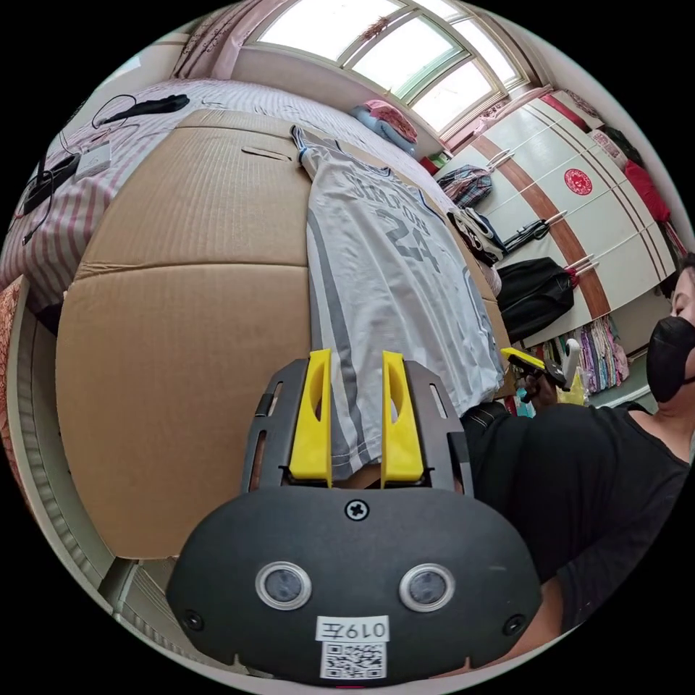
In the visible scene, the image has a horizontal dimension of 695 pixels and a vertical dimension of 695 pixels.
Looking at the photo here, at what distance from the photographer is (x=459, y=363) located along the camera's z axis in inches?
12.60

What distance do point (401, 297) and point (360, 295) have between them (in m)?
0.078

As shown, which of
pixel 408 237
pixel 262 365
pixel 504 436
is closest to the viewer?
pixel 262 365

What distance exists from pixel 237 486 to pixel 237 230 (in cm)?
23.7

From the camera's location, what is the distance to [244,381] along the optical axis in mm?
142

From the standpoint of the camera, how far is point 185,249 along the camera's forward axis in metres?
0.138

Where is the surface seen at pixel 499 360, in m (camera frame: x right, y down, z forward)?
(0.419, 0.021, 0.477)

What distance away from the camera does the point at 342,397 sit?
7.27 inches

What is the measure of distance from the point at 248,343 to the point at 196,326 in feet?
0.148

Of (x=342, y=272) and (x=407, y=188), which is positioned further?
(x=407, y=188)

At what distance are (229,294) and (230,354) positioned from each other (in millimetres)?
54

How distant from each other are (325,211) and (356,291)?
147 mm

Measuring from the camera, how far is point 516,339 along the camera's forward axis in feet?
4.676

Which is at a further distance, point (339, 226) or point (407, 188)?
point (407, 188)

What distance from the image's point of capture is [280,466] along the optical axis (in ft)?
0.204

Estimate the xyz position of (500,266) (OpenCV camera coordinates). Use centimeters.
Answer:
(143.4, -81.9, 151.8)

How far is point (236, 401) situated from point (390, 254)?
0.297 metres

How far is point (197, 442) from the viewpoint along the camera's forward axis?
0.110m

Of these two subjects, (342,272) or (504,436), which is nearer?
(342,272)

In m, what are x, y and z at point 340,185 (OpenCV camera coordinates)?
(-0.017, -0.312, 0.306)

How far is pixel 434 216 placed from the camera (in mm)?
545

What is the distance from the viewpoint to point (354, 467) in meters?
0.168

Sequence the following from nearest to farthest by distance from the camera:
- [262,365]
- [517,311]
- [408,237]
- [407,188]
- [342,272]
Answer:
[262,365], [342,272], [408,237], [407,188], [517,311]
